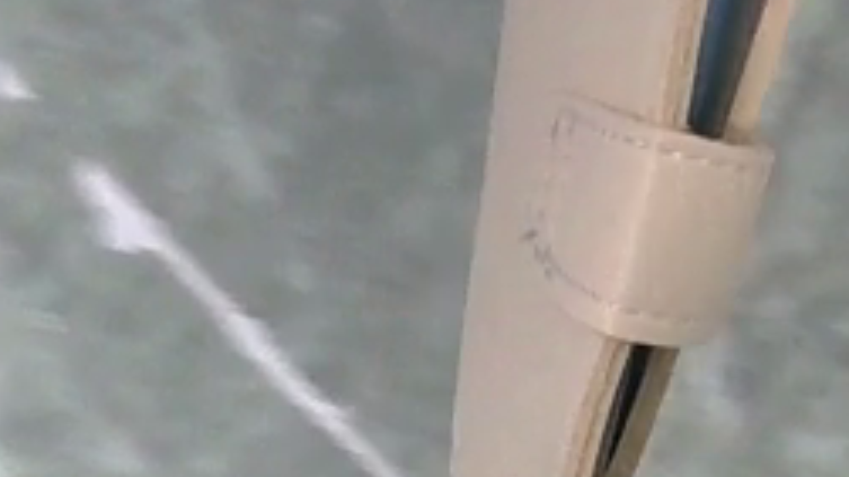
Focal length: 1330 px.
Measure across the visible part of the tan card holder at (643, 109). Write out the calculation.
True span ≈ 2.9 cm
Endpoints: (499, 76), (759, 137)
Apparent span = sqrt((759 - 499)^2 + (137 - 76)^2) = 267 px
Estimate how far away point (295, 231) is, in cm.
27.5
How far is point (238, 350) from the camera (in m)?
0.28
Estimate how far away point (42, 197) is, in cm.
27.5
